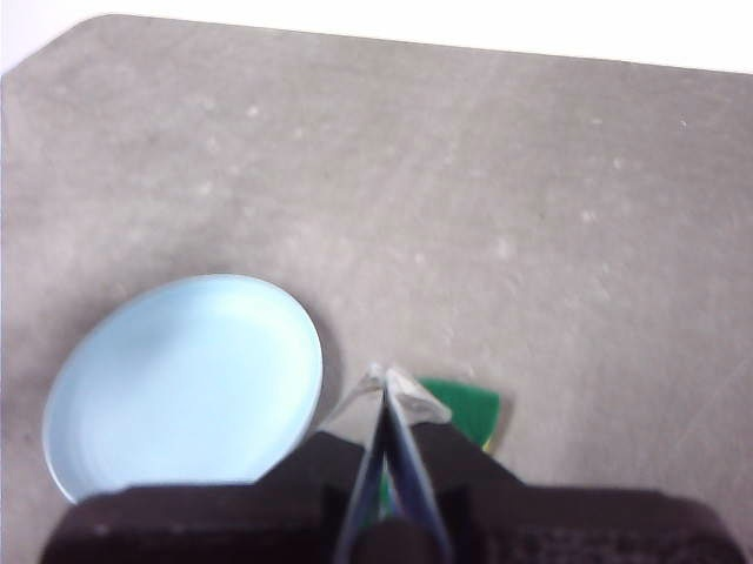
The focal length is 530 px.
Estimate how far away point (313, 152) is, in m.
0.579
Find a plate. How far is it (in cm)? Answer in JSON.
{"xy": [184, 382], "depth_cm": 40.3}
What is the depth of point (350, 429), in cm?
9.6
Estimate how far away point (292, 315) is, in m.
0.416
